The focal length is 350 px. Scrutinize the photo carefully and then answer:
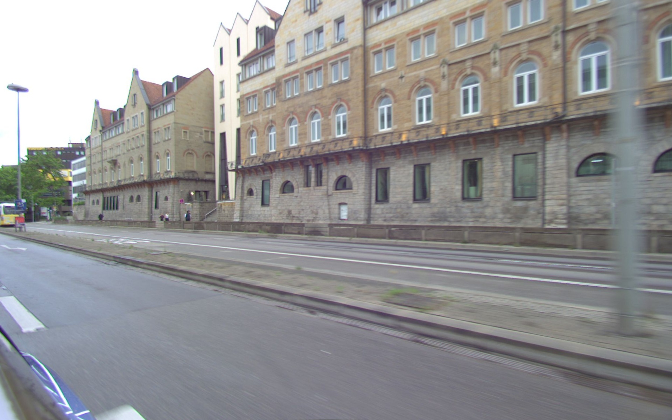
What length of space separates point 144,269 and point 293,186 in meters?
19.0

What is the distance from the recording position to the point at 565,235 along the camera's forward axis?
44.3 feet

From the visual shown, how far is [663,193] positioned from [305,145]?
2120 centimetres

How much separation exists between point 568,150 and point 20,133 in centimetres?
4069

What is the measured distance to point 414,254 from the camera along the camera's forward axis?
557 inches

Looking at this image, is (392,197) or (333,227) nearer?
(333,227)

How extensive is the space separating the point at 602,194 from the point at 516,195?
3569 mm

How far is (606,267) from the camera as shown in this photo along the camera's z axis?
9973 millimetres

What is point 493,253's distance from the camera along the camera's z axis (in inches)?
576

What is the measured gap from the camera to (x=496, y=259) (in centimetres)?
1224

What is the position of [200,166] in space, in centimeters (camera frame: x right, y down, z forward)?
(-1744, -556, 4688)

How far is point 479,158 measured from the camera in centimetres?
1941

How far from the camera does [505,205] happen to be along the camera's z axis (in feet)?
60.5

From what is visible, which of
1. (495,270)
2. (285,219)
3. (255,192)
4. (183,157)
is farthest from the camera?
(183,157)

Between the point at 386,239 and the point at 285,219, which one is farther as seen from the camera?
the point at 285,219

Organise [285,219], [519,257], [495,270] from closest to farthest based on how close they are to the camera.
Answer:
1. [495,270]
2. [519,257]
3. [285,219]

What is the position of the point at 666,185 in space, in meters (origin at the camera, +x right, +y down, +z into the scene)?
(13.86, -0.93, 14.40)

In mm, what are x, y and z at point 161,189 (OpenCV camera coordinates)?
(-22496, -2509, 46511)

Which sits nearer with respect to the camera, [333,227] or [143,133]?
[333,227]

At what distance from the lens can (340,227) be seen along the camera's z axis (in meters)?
20.8

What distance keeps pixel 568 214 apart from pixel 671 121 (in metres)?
5.12

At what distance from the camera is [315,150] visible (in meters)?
27.1

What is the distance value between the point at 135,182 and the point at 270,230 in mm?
36122
